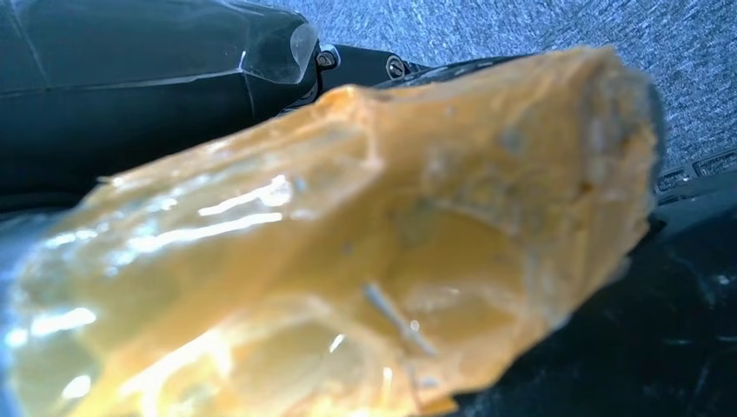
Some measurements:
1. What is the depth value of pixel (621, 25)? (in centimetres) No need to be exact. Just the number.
54
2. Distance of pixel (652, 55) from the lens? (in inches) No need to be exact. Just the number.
20
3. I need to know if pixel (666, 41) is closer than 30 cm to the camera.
No
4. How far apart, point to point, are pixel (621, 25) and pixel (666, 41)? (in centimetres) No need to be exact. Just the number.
6
